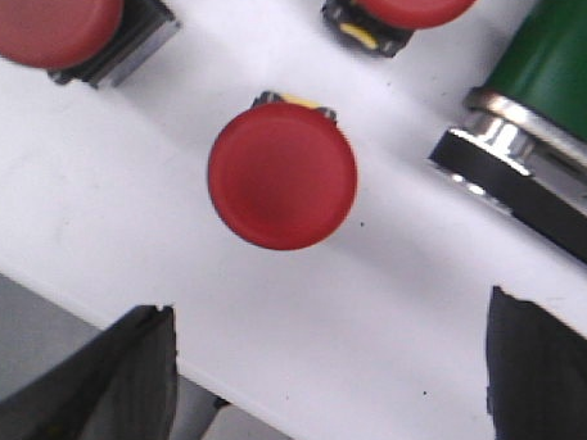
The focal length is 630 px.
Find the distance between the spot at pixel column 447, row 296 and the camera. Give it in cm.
24.1
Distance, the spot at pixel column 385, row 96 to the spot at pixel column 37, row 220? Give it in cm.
13.4
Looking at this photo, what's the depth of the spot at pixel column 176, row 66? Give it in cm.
22.7
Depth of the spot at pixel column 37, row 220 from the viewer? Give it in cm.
23.5
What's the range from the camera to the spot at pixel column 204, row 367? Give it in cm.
24.5
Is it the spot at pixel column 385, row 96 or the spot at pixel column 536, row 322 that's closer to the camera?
spot at pixel column 536, row 322
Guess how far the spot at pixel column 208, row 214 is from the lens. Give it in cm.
23.6
